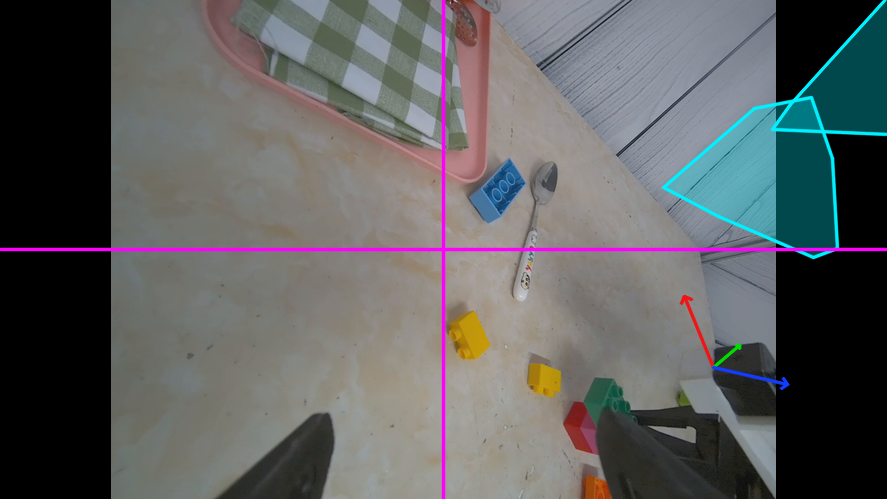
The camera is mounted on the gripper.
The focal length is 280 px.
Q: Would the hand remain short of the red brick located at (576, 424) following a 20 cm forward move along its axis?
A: no
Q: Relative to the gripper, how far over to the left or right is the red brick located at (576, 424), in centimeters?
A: right: 12 cm
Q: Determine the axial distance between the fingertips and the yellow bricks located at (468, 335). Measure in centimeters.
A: ~12 cm
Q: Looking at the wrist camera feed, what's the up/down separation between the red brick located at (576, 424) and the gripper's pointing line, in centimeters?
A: down: 18 cm
